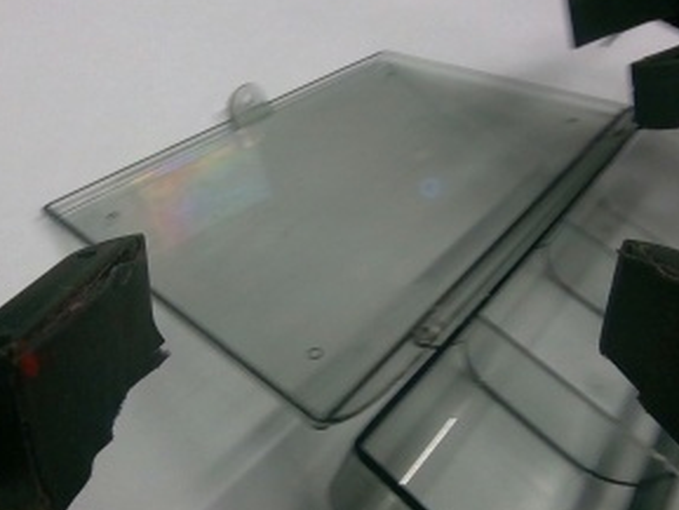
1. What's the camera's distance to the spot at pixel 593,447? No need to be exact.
The spot at pixel 593,447 has a depth from the camera of 15 centimeters.
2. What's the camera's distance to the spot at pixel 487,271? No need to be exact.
The spot at pixel 487,271 has a depth from the camera of 13 centimeters.
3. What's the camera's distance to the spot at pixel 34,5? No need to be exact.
The spot at pixel 34,5 has a depth from the camera of 24 centimeters.
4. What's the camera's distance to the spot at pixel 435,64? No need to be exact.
The spot at pixel 435,64 has a depth from the camera of 28 centimeters.
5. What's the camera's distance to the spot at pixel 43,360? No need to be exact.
The spot at pixel 43,360 has a depth from the camera of 6 centimeters.
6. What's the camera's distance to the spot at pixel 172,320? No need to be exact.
The spot at pixel 172,320 has a depth from the camera of 15 centimeters.
